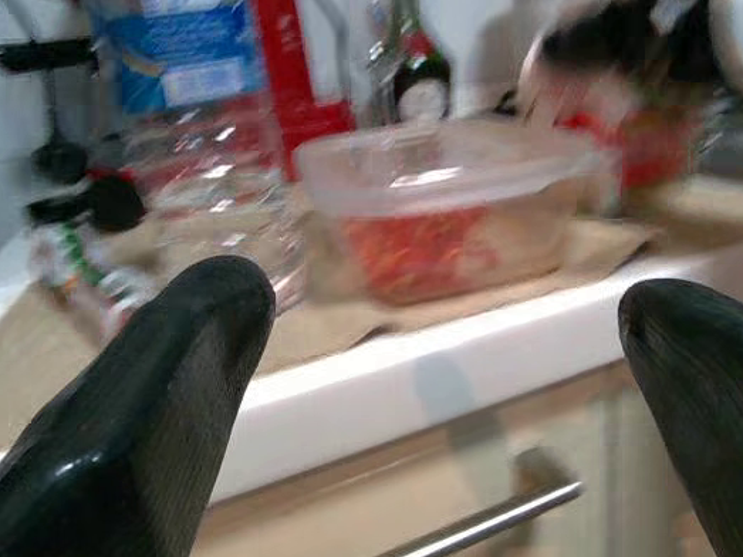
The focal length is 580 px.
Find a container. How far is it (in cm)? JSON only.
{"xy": [453, 206], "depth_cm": 22.1}
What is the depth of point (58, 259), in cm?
30.4
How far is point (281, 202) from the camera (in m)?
0.261
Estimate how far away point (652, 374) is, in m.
0.093
